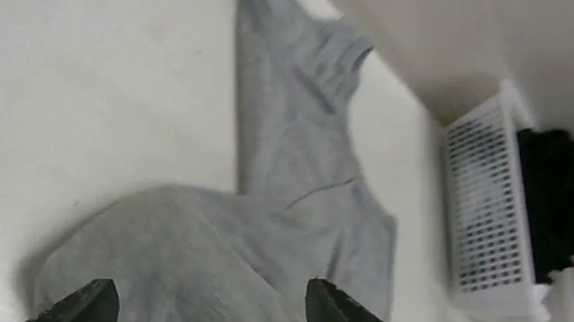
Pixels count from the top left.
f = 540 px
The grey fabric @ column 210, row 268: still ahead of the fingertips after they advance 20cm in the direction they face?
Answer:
No.
